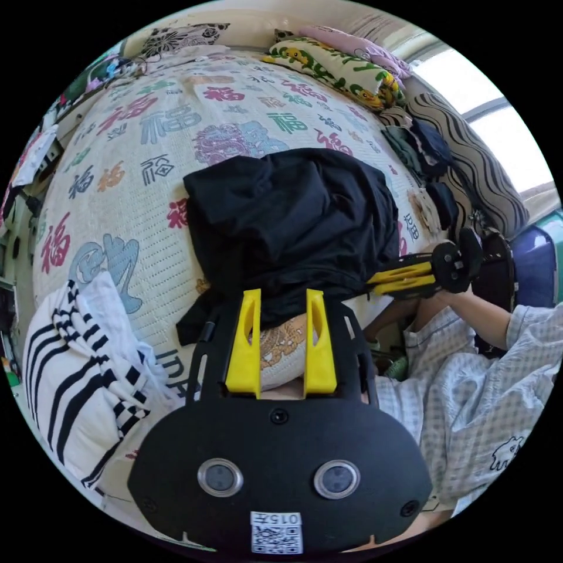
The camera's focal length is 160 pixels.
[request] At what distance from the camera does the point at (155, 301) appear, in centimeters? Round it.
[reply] It's about 20 centimeters away.
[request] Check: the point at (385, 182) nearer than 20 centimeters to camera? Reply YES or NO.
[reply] NO
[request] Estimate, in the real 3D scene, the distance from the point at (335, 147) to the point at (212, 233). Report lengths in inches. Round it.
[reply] I get 18 inches.
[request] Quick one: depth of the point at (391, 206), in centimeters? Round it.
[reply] Around 40 centimeters.
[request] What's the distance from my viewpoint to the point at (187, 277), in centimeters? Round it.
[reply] The point at (187, 277) sits about 23 centimeters away.
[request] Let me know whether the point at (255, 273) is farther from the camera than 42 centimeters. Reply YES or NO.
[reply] NO
